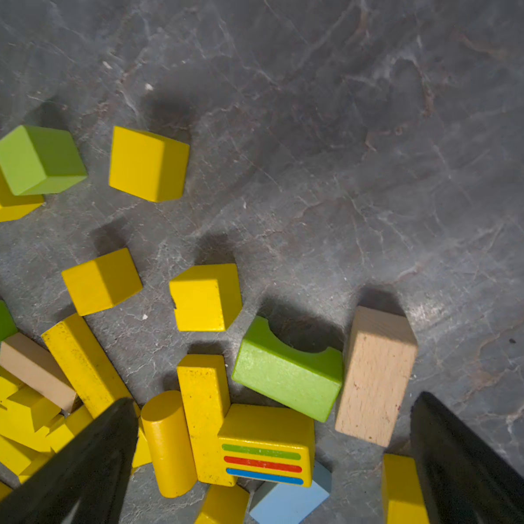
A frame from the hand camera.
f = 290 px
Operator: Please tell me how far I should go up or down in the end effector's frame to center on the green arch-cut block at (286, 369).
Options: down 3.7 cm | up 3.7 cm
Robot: down 3.7 cm
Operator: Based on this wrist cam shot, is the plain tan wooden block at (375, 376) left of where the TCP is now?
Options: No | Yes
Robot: No
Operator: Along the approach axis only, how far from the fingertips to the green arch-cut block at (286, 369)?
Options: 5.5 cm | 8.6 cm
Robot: 5.5 cm
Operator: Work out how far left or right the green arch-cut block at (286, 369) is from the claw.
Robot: Right 0.8 cm.
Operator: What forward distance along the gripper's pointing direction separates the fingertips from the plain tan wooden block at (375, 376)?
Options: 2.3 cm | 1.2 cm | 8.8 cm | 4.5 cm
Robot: 4.5 cm
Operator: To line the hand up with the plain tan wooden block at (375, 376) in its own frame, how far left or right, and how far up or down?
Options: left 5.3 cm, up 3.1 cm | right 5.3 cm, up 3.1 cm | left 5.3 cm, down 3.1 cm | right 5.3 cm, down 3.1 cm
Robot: right 5.3 cm, down 3.1 cm
